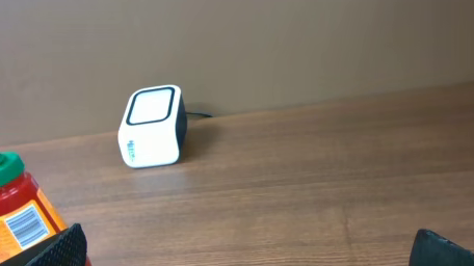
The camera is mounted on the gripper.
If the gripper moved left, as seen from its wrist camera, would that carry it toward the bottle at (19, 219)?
Yes
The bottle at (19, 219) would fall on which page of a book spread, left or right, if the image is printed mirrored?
Right
